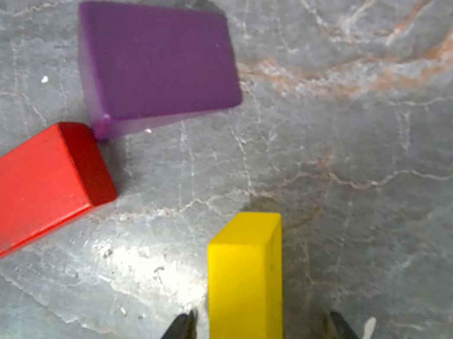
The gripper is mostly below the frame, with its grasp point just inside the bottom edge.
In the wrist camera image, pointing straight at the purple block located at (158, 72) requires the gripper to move up.
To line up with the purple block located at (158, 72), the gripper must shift left.
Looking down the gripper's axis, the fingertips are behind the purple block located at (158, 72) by 2.2 cm.
